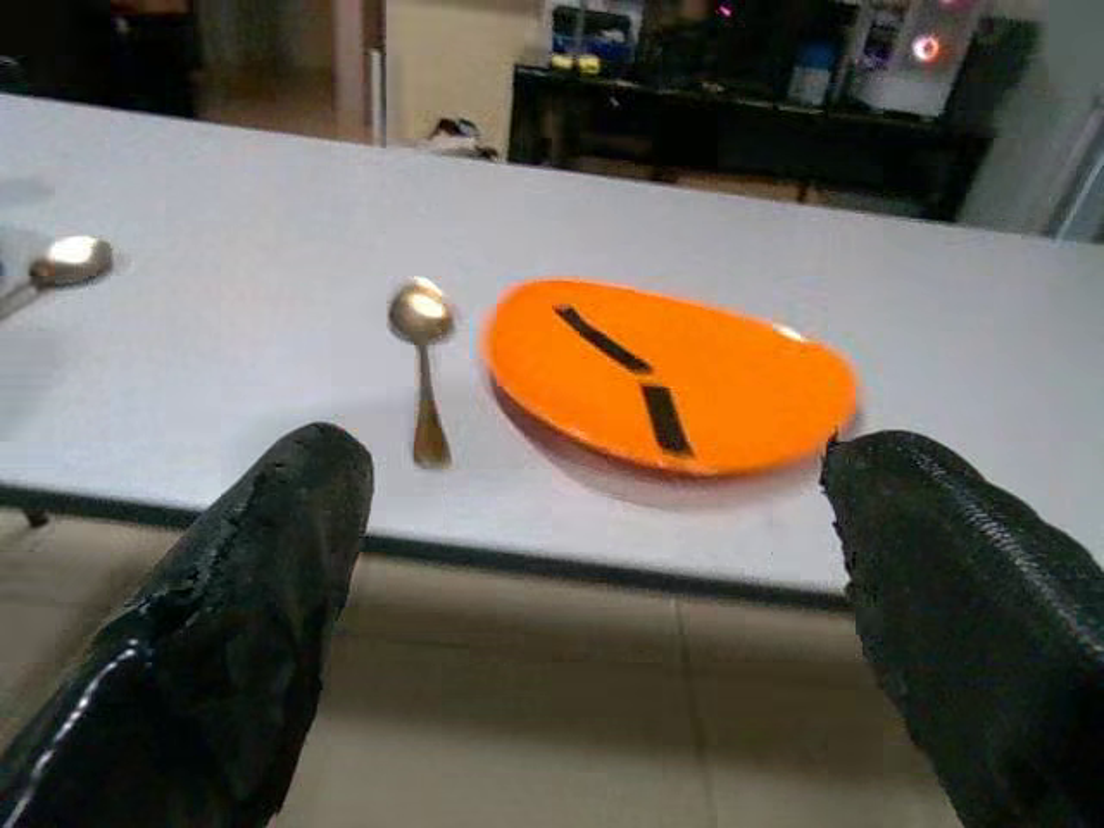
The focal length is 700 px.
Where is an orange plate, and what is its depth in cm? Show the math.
Pixel: (664, 378)
Endpoints: (479, 344), (848, 425)
Apparent size = √((848 - 479)² + (425 - 344)²) = 378 px
Real size ≈ 20.6 cm
Distance = focal length · real size / apparent size = 700 · 20.6 / 378 = 38.1 cm
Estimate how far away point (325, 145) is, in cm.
83.2
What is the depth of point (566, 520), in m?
0.30
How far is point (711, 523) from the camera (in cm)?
30.5
